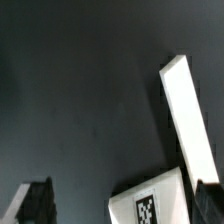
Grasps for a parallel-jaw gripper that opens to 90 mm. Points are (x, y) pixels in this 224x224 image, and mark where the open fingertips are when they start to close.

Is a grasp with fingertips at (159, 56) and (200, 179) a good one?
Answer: Yes

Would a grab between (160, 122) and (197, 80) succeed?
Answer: Yes

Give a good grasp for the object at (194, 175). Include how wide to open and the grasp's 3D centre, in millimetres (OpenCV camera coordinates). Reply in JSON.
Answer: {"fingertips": [[162, 133], [203, 99]], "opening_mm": 45, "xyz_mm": [72, 4, 166]}

